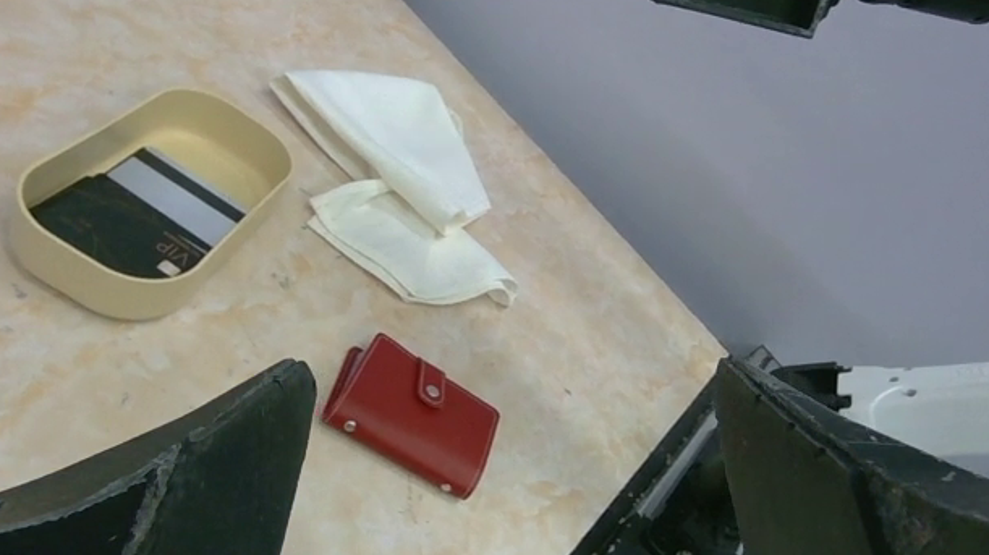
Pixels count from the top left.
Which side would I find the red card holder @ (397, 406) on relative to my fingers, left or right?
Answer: I'm going with left.
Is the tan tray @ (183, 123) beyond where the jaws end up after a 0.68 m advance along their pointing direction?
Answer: No
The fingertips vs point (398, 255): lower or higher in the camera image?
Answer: The fingertips are lower in the camera image.
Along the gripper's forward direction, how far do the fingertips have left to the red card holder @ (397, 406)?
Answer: Approximately 147 mm.
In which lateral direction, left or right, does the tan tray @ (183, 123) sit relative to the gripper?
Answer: For the tan tray @ (183, 123), it's left.
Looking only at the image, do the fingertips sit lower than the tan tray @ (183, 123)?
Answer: Yes.
